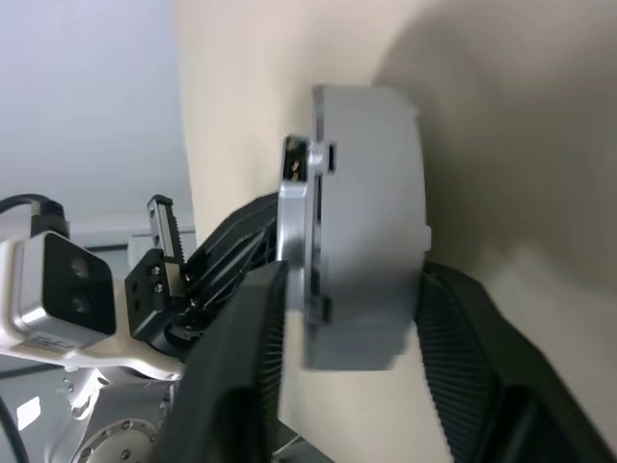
(1) How far from the camera would you say point (28, 307) is in inches?
Solution: 5.2 in.
(2) distance from camera to point (119, 424) in inches?
Solution: 8.6 in.
(3) For this image, determine the depth of point (428, 243). In inches, please.
Solution: 3.2 in.
